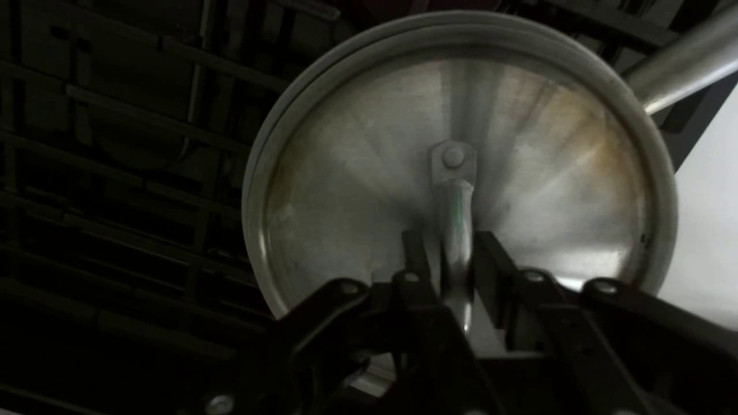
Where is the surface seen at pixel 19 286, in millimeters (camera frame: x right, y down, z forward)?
(-307, 66, 368)

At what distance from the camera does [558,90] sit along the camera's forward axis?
16.9 centimetres

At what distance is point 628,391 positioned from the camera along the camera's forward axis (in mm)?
74

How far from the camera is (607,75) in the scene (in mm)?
163

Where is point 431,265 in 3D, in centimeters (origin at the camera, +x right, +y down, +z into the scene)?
(2.5, 2.3, 17.8)

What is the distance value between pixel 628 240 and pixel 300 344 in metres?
0.158

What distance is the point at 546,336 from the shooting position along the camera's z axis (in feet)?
0.310

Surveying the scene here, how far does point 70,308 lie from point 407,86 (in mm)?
368

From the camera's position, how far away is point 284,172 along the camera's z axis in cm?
19.2

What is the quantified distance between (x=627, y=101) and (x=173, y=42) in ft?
0.859

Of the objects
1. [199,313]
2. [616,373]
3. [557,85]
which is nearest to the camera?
[616,373]

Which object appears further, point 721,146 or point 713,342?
point 721,146

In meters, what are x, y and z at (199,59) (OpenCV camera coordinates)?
(-0.114, -0.100, 0.281)

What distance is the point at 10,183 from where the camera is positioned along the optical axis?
32.5cm

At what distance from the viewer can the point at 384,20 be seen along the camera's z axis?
276mm

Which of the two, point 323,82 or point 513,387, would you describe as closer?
point 513,387

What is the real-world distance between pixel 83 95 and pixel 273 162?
20.0cm

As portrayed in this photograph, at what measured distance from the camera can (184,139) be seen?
0.310 meters

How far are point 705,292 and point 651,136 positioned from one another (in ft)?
0.859

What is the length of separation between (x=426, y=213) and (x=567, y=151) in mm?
63

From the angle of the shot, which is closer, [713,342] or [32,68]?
[713,342]

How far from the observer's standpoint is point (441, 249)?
0.557ft

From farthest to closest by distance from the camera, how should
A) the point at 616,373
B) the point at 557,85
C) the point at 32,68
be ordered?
the point at 32,68, the point at 557,85, the point at 616,373
